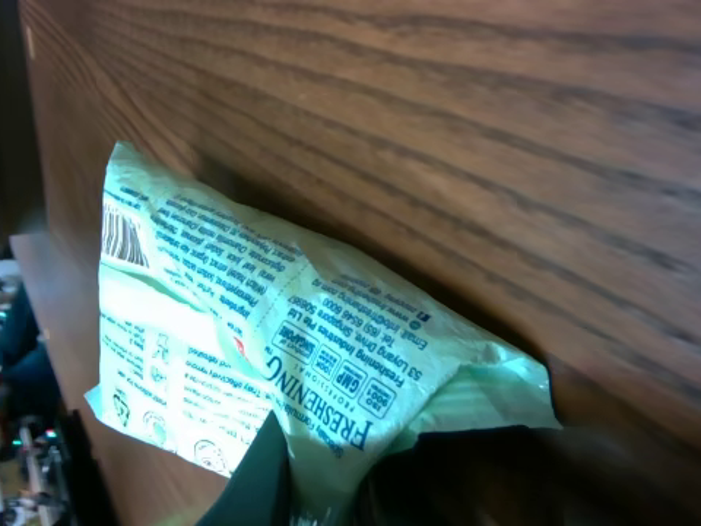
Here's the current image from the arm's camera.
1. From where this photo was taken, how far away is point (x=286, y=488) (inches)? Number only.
2.7
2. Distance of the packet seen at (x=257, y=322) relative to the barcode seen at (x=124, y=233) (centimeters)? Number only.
5.1
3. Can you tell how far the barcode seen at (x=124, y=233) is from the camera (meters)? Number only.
0.115
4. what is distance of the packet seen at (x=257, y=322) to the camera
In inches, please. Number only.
3.5
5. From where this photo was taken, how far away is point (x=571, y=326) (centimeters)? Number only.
6.9
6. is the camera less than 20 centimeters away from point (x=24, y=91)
no
